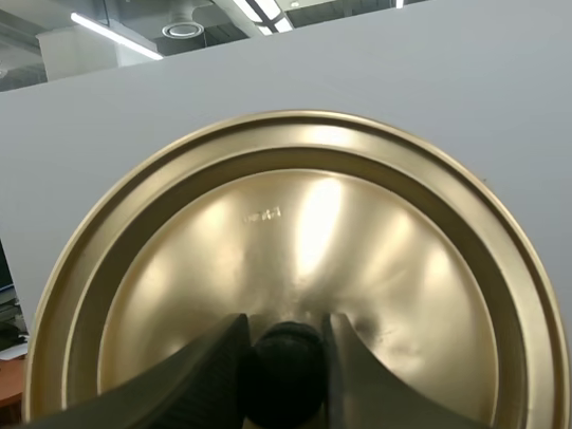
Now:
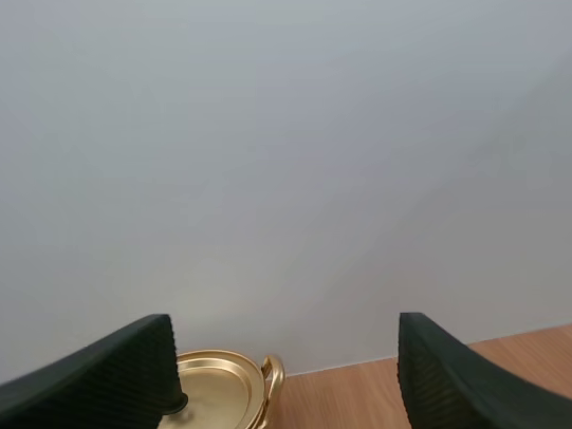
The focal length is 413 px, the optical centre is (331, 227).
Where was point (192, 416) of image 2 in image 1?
out of view
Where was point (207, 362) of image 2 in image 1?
out of view
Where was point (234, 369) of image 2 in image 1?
out of view
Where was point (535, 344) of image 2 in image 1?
out of view
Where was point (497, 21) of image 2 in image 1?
out of view
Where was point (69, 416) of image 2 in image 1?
on the gripper
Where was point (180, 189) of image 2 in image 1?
out of view
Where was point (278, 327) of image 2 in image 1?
out of view
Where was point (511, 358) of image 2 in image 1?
out of view
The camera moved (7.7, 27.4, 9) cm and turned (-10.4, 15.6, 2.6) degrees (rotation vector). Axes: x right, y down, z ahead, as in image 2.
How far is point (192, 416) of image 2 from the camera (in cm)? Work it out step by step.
Same point in image 1: out of view, so can't triangulate
Estimated depth: about 36.4 cm
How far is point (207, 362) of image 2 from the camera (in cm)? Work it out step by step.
Same point in image 1: out of view, so can't triangulate
Estimated depth: about 43.9 cm
